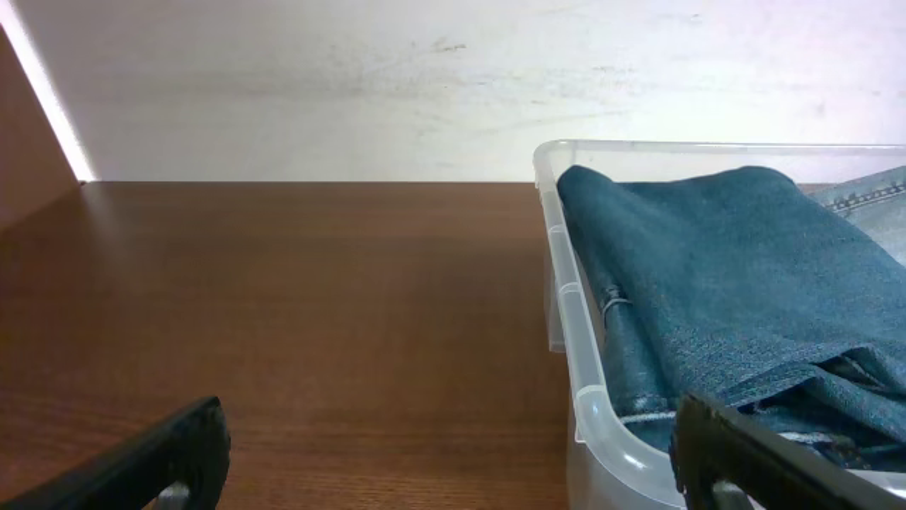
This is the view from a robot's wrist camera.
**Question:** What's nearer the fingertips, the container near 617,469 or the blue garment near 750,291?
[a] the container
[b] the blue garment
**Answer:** [a]

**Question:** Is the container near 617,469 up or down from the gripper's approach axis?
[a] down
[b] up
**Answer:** [a]

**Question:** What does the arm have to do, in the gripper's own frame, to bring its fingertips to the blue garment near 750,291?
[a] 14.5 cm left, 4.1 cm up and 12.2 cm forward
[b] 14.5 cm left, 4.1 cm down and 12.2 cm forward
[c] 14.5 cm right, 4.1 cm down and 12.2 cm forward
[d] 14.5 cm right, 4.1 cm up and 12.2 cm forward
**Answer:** [c]

